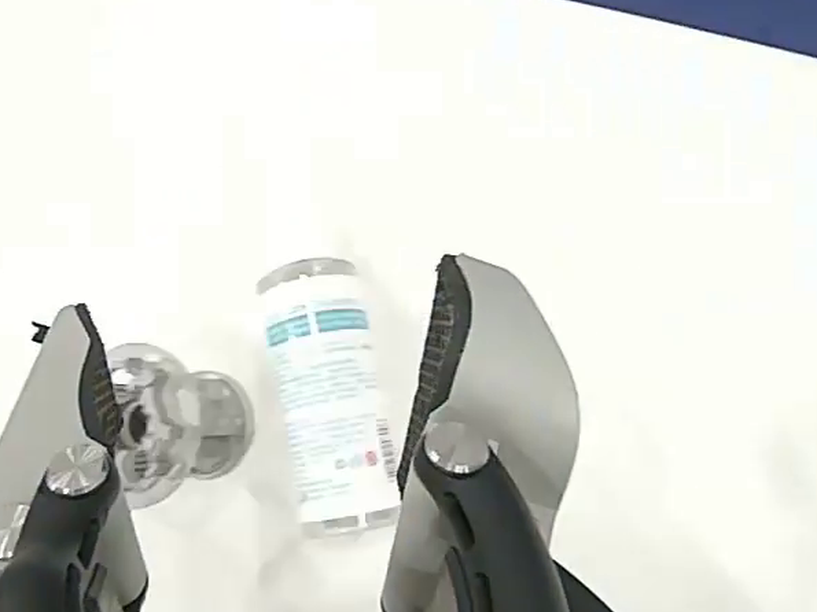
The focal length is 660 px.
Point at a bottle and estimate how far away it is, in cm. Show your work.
Location: (323, 413)
Opposite edges: (305, 261), (347, 529)
Size in pixels = √((347 - 305)² + (529 - 261)²) = 271 px
Actual size ≈ 9.0 cm
Distance = focal length × actual size / size in pixels = 660 × 9.0 / 271 = 21.9 cm
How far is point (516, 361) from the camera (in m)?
0.097
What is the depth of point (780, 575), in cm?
19.0
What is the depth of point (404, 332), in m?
0.253
